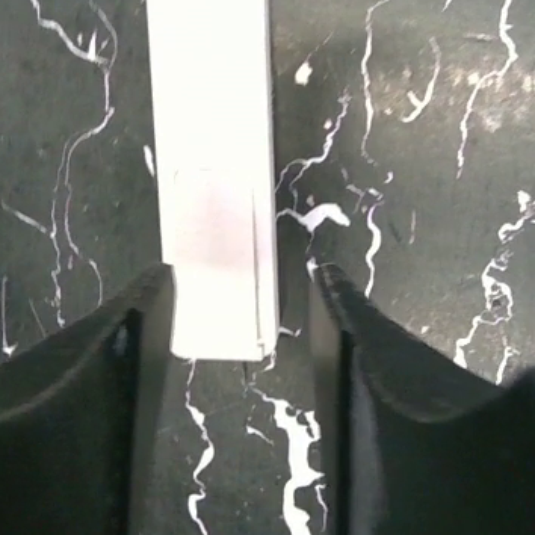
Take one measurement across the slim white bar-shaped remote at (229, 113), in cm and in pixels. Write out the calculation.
Real span: about 3.5 cm
Endpoints: (155, 117), (271, 111)
Span in pixels = sqrt((271 - 155)^2 + (117 - 111)^2) = 116 px
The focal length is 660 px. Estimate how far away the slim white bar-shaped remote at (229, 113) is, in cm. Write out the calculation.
Distance from the camera = focal length * real span / span in pixels = 660 * 3.5 / 116 = 19.9 cm
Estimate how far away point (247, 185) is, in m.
0.201
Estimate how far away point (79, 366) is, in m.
0.086
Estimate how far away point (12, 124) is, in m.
0.224
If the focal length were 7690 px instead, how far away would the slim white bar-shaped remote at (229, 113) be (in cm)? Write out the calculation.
Distance from the camera = focal length * real span / span in pixels = 7690 * 3.5 / 116 = 232.0 cm
